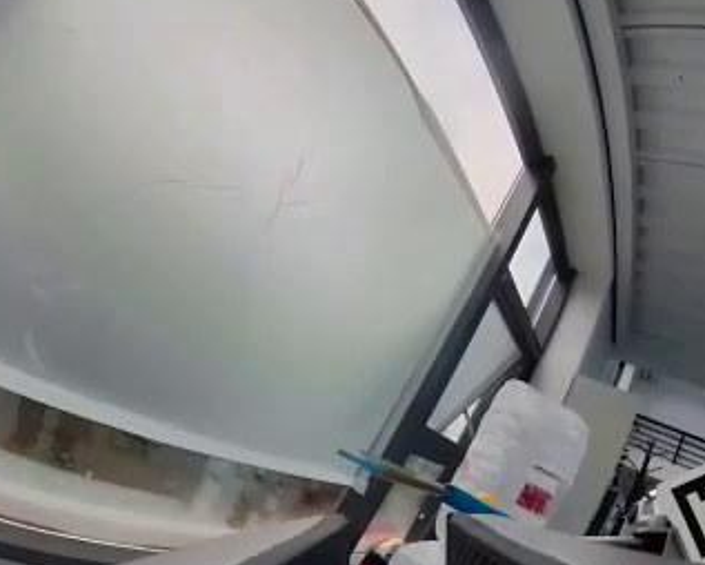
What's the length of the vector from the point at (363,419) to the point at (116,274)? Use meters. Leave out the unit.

0.877

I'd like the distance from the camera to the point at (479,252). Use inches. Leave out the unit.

55.9

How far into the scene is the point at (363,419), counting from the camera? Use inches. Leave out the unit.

44.3

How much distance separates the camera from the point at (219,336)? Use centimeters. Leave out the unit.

77.8

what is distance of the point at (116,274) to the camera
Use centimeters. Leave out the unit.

62.9

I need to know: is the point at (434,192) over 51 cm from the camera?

Yes.

